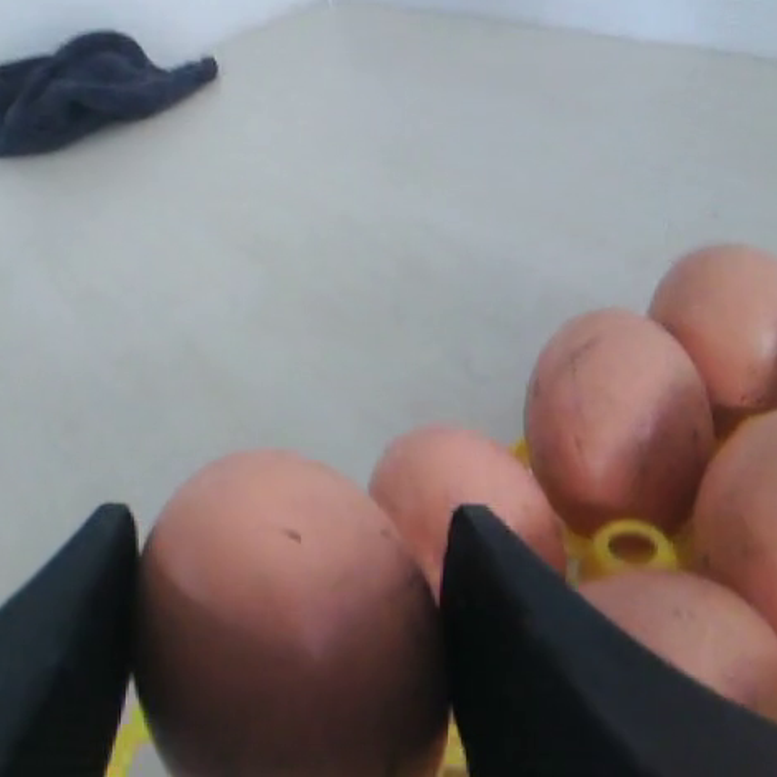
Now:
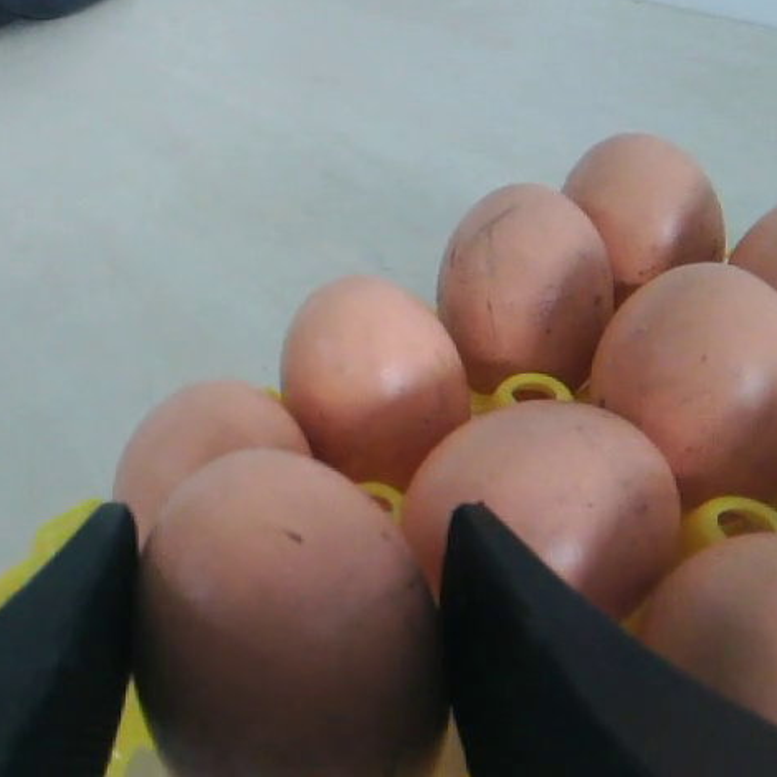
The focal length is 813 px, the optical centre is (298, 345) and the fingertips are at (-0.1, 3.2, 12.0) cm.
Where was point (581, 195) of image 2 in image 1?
[669, 316]
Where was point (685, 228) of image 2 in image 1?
out of view
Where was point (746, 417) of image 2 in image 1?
out of view
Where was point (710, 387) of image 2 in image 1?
out of view
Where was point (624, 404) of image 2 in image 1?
[729, 568]
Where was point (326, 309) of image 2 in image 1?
[408, 460]
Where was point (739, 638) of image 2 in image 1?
out of view
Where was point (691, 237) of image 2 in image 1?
out of view
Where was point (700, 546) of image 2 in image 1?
out of view
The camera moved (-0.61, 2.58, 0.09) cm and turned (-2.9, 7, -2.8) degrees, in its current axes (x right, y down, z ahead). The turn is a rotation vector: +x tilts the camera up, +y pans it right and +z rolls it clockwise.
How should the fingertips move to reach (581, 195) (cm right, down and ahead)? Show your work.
In image 1: (669, 316)
Lens distortion: small
With the camera's turn undone = (669, 316) rotated by (2.9, -7, 2.8) degrees = (557, 292)
Parallax in y = 292 - 195 = 97 px
Pixels from centre = 292 - 345 = -53 px
Depth = (focal length * move down - pixels from centre * move ahead) / parallax = (813 * 2.58 - (-53) * 0.09) / 97 = (2097.54 - (-4.77)) / 97 = 2102.31 / 97 = 21.7 cm
Right of the camera = (x - centre x) * depth / focal length = (581 - 298) * 21.7 / 813 = 7.6 cm
Down from the camera = (y - centre y) * depth / focal length = (195 - 345) * 21.7 / 813 = -4.0 cm
Offset = (right, down, depth) - fingertips = (7.6, -4.0, 21.7) - (-0.1, 3.2, 12.0) = (7.7, -7.2, 9.7) cm
Between the fingers? no
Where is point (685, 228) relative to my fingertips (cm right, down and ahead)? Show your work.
In image 1: out of view, so can't triangulate
Estimated depth: about 21.1 cm
Right of the camera = (x - centre x) * depth / focal length = (685 - 298) * 21.1 / 813 = 10.0 cm
Down from the camera = (y - centre y) * depth / focal length = (228 - 345) * 21.1 / 813 = -3.0 cm
Offset = (right, down, depth) - fingertips = (10.0, -3.0, 21.1) - (-0.1, 3.2, 12.0) = (10.1, -6.2, 9.1) cm
Between the fingers? no
